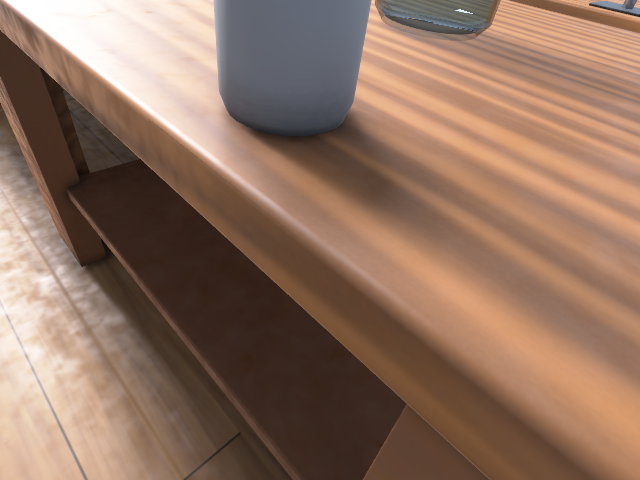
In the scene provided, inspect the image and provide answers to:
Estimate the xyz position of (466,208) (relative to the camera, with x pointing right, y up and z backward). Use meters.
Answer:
(0.093, 0.020, -0.242)

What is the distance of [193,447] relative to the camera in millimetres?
775

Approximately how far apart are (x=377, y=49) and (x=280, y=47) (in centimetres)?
29.5

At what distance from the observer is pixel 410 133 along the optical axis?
0.315 m

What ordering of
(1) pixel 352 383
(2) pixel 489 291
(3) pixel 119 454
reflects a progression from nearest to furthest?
(2) pixel 489 291 < (1) pixel 352 383 < (3) pixel 119 454

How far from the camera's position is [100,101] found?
352 millimetres

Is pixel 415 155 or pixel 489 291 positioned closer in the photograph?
pixel 489 291

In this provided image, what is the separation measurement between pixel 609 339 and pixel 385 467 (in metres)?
0.160

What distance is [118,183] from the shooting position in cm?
97.0

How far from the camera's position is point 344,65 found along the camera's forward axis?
0.867ft

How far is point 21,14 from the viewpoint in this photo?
0.435 meters

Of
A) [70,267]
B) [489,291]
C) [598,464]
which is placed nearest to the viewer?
[598,464]

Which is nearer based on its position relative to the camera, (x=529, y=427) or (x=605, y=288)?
(x=529, y=427)

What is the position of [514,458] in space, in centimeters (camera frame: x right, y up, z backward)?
(8.1, -9.1, -15.8)

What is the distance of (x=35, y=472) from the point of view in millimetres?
713

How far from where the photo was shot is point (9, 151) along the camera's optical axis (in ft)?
4.804

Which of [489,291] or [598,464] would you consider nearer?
[598,464]

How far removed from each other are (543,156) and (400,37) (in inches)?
13.18

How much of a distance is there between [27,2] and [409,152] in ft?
1.673

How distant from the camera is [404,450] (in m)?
0.228

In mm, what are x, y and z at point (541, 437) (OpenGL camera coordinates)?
(84, -75, -144)

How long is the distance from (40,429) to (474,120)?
0.953 metres

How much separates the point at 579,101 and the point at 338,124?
0.310m
